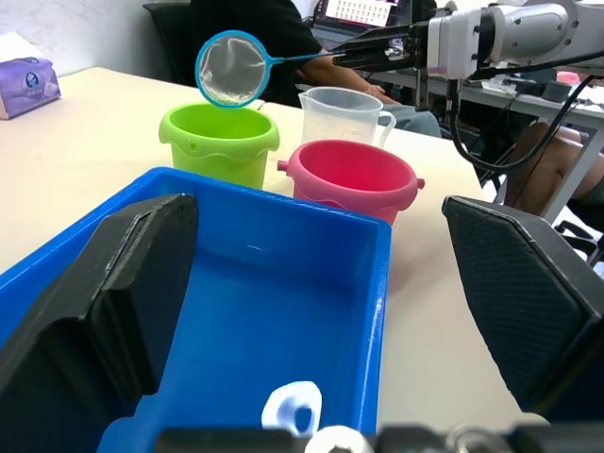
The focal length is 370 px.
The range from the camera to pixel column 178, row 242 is 8.2 cm.
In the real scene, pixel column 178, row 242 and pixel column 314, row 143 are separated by 29.0 cm, point to point.
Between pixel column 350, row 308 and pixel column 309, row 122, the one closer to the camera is pixel column 350, row 308.
